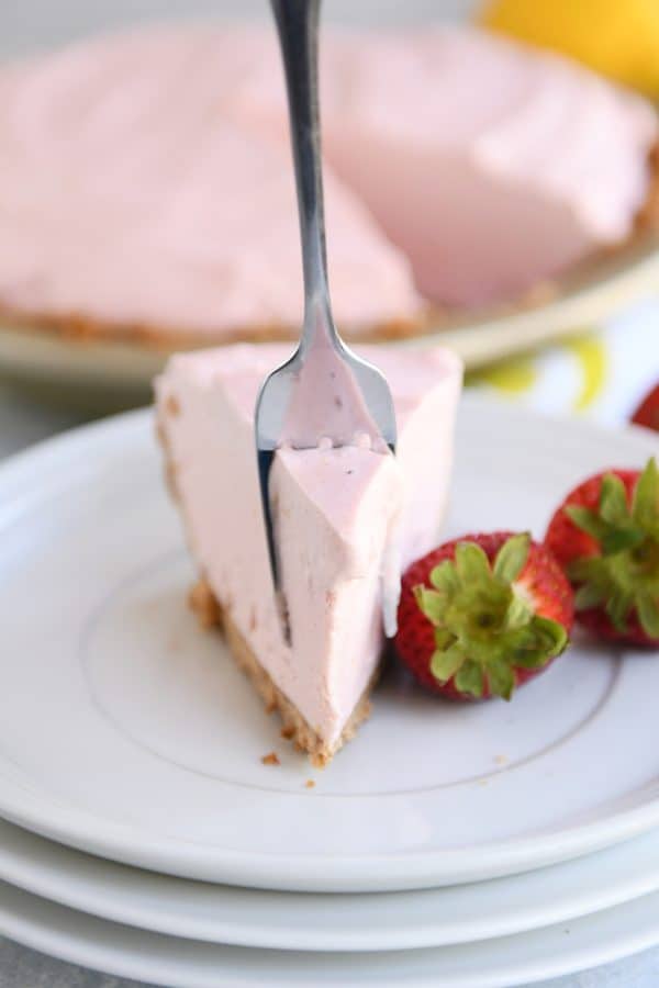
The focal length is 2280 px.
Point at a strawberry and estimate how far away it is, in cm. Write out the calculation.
Pixel: (482, 615)
Edge pixels: (403, 661), (559, 571)
Apparent size = √((559 − 403)² + (661 − 571)²) = 180 px
True size ≈ 3.3 cm
Distance = focal length × true size ÷ apparent size = 2280 × 3.3 ÷ 180 = 41.8 cm
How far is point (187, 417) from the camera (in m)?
0.468
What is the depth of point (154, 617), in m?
0.470
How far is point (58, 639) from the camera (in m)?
0.459
